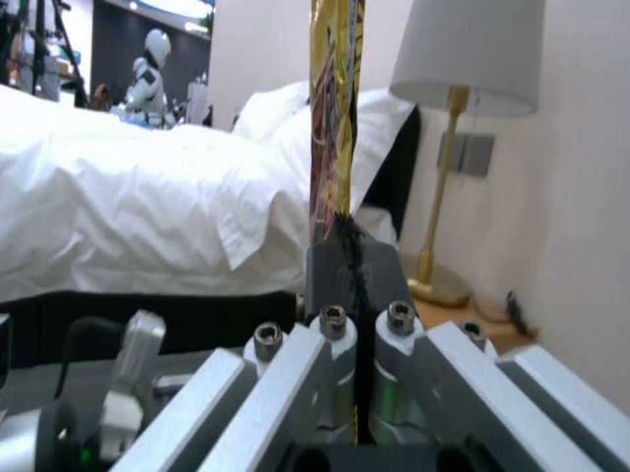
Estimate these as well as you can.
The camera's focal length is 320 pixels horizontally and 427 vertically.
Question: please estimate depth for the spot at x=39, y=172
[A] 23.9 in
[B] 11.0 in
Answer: A

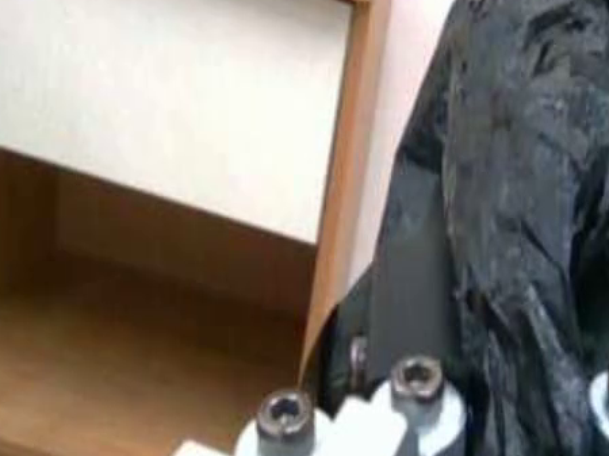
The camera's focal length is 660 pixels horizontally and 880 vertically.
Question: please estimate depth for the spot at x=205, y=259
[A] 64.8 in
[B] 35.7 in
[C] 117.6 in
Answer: B

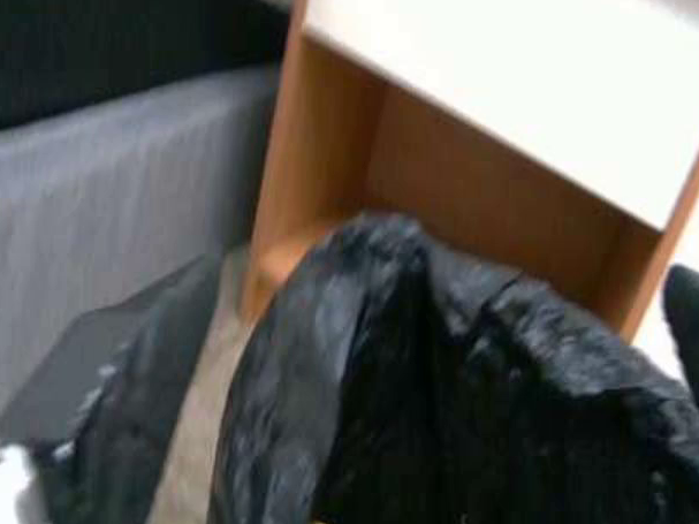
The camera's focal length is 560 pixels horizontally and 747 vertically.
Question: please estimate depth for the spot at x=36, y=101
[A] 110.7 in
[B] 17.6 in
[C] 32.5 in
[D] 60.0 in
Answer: B

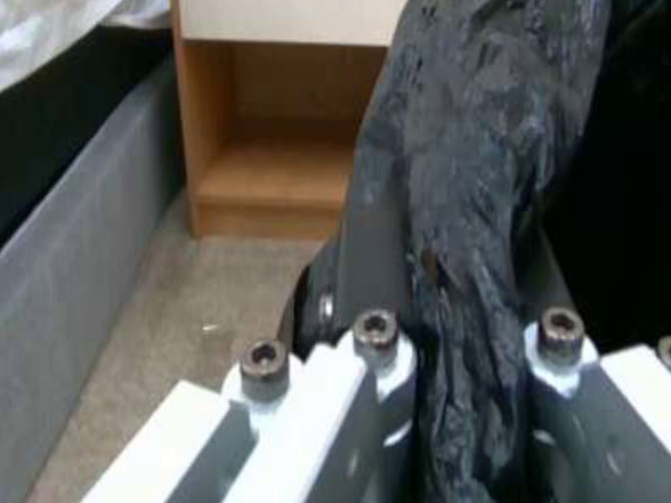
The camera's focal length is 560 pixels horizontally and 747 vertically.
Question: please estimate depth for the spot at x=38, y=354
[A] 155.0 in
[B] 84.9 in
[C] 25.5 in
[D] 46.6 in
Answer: C

